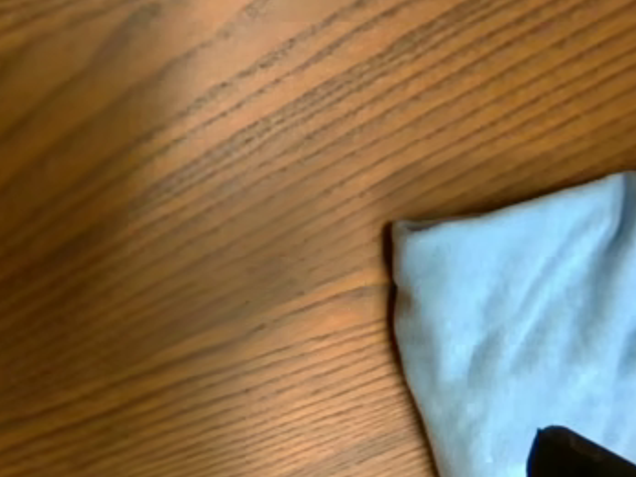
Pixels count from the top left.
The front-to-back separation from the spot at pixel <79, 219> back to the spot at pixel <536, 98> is 4 centimeters.
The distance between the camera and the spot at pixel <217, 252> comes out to 22 centimeters.
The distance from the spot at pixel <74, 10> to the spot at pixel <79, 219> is 7 centimeters.
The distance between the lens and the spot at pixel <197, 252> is 22 centimeters.
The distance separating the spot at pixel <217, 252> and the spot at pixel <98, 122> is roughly 6 centimeters.
